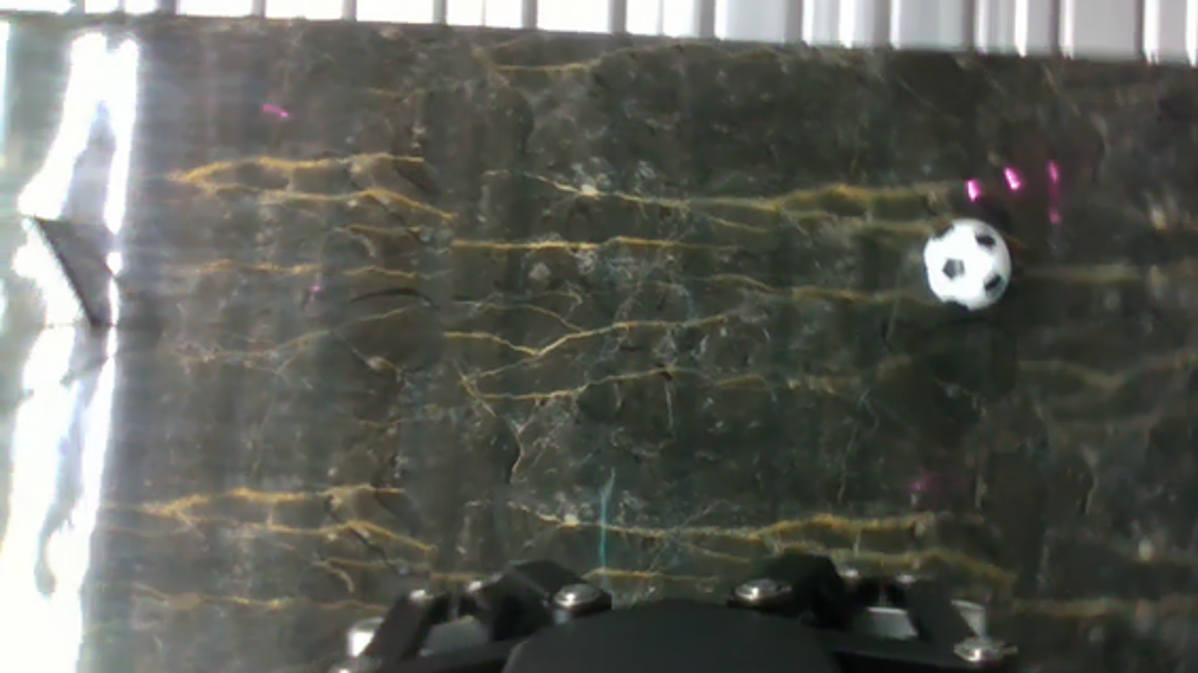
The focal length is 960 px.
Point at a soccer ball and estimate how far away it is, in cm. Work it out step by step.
Position in the image: (965, 251)
Edge pixels: (967, 219), (967, 308)
Span in the image = 308 - 219 = 89 px
Physical span ≈ 3.8 cm
Distance from the camera = focal length · physical span / span in the image = 960 · 3.8 / 89 = 41.0 cm
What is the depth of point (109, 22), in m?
0.422
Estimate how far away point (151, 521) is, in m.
0.417
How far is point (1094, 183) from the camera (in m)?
0.436
